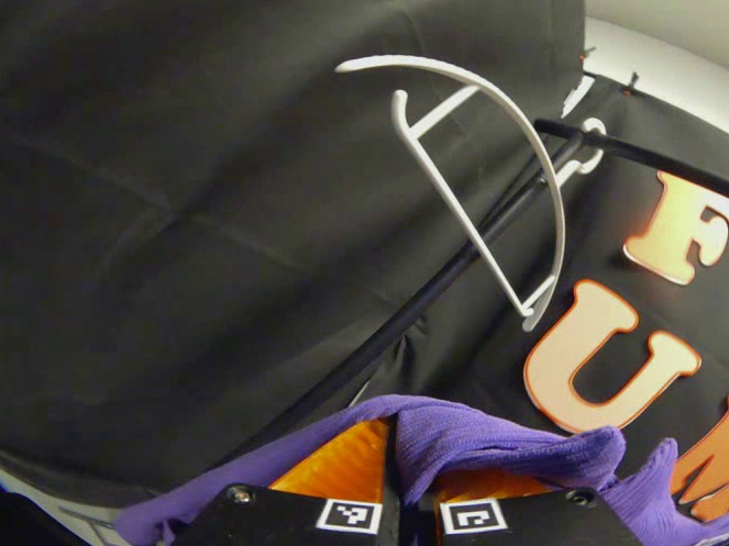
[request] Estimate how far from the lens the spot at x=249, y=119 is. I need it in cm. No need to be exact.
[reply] 33 cm.
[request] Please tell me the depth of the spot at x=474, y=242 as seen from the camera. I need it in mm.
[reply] 238 mm.
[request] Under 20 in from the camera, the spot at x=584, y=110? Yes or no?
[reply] No.
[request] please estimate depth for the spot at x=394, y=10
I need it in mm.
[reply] 317 mm.
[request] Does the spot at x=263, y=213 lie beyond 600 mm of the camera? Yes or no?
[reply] No.
